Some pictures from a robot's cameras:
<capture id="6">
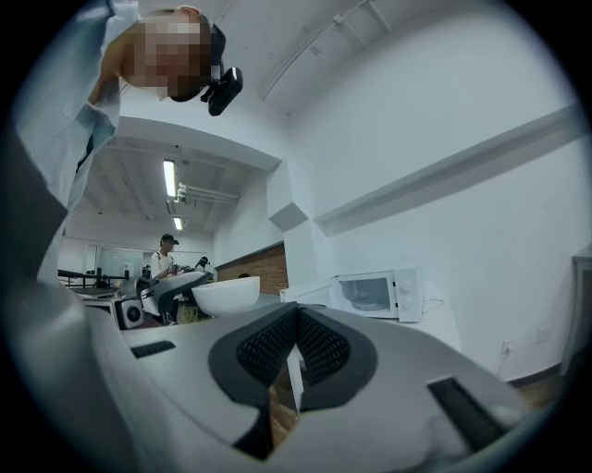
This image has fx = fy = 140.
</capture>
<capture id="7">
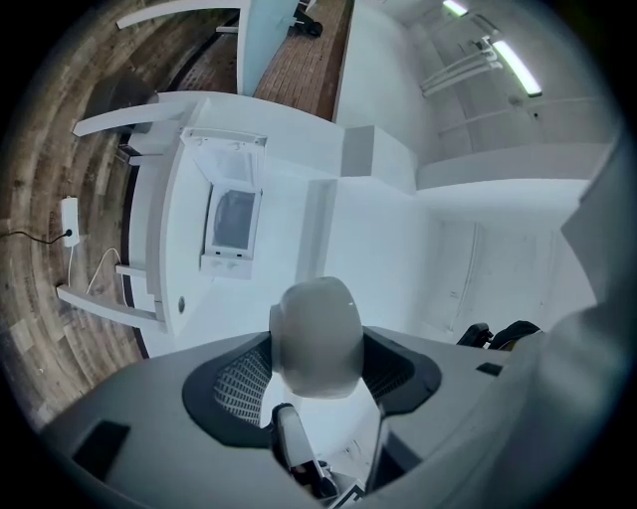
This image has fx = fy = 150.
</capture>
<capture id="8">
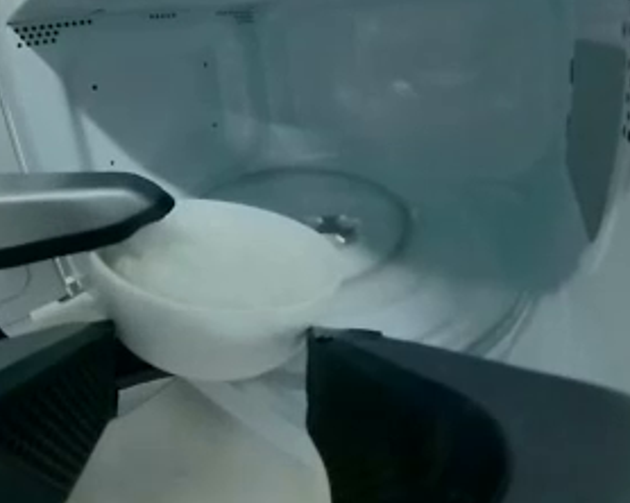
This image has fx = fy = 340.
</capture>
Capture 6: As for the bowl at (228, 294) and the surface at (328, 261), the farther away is the surface at (328, 261).
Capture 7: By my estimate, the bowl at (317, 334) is 8.5 cm from the camera.
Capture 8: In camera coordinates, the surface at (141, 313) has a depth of 10.4 cm.
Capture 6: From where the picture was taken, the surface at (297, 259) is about 120.9 cm away.
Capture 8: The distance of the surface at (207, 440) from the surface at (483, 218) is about 22.4 cm.
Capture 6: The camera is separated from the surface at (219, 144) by 95.9 cm.
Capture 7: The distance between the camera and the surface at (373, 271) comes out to 117.7 cm.
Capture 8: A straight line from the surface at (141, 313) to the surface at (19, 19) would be 18.7 cm long.
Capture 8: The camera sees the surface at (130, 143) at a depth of 23.7 cm.
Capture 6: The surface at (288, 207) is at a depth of 113.1 cm.
